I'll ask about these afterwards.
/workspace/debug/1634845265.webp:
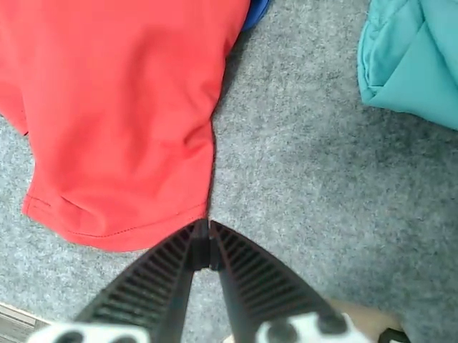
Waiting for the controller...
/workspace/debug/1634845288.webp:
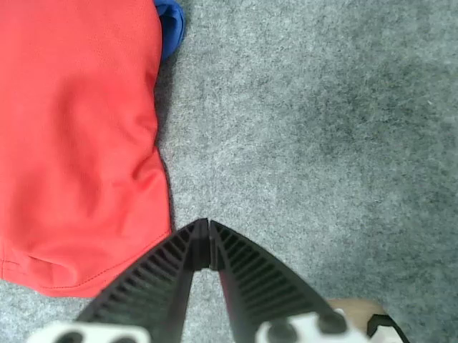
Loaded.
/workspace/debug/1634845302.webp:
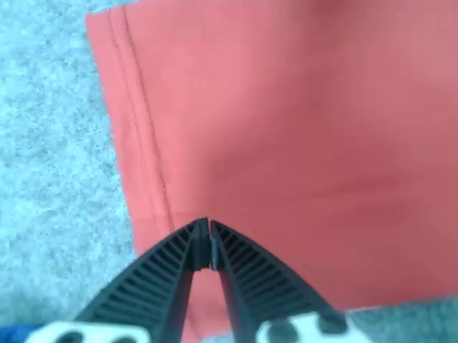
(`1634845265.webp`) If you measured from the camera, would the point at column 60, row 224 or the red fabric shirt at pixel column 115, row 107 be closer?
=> The red fabric shirt at pixel column 115, row 107
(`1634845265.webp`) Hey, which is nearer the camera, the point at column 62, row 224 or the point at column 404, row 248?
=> The point at column 404, row 248
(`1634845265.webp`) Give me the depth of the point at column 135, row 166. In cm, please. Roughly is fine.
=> 23 centimeters
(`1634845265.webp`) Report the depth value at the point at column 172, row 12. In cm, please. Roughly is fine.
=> 18 centimeters
